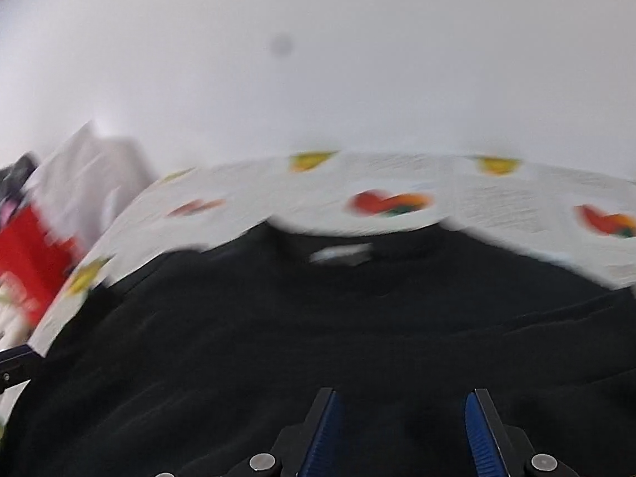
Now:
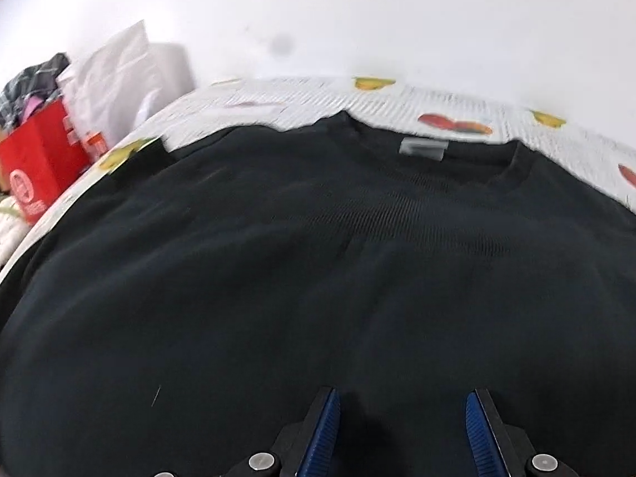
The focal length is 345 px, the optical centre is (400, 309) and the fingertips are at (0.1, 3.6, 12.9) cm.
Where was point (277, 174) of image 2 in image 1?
[200, 315]
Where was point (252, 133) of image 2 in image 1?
[181, 262]
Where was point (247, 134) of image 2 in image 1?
[177, 263]
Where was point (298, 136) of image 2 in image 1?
[221, 262]
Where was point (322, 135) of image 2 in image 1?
[243, 258]
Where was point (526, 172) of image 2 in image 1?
[449, 262]
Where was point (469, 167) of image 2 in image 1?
[389, 267]
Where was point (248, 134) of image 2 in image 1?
[177, 264]
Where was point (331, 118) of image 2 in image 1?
[252, 231]
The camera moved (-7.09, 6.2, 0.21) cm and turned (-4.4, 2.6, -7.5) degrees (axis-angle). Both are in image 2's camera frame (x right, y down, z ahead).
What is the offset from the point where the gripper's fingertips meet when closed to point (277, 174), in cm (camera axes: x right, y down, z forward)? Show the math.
Match in image 1: (200, 315)
Lens distortion: too large to triangulate
Depth by eye ≈ 21.8 cm
Right of the camera ≈ -8.7 cm
Down from the camera ≈ -9.5 cm
From the fingertips = (right, down, depth) - fingertips = (-8.7, -9.5, 21.8) - (0.1, 3.6, 12.9) = (-8.8, -13.1, 8.9) cm
Would the fingertips close on that exact spot? no
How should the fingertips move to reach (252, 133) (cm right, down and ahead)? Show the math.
Match in image 1: (181, 262)
Lens distortion: too large to triangulate
Depth by eye ≈ 25.2 cm
Right of the camera ≈ -12.9 cm
Down from the camera ≈ -15.4 cm
From the fingertips = (right, down, depth) - fingertips = (-12.9, -15.4, 25.2) - (0.1, 3.6, 12.9) = (-13.0, -19.0, 12.3) cm
Would the fingertips close on that exact spot? no
